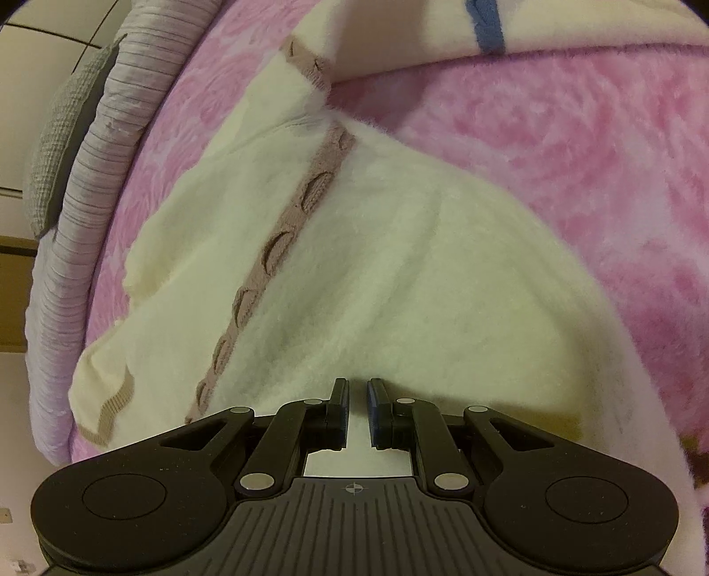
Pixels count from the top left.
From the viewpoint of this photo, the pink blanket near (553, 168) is 10.3 centimetres away.
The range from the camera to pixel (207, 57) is 28.0 centimetres.
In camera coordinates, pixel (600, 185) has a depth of 9.2 centimetres.
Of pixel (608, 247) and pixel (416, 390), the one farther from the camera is pixel (416, 390).
